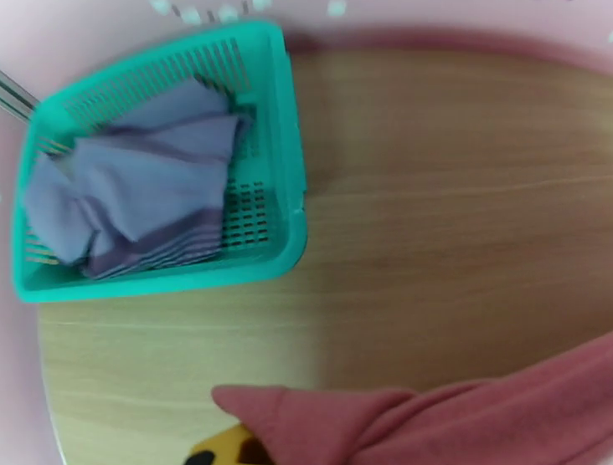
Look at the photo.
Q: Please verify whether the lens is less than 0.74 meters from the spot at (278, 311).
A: yes
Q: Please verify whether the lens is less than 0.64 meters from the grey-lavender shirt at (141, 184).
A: yes
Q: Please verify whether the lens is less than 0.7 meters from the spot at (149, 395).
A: yes
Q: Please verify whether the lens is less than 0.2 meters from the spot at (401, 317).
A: no
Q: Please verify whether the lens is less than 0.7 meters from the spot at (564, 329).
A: yes
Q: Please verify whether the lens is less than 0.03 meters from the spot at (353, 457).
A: no
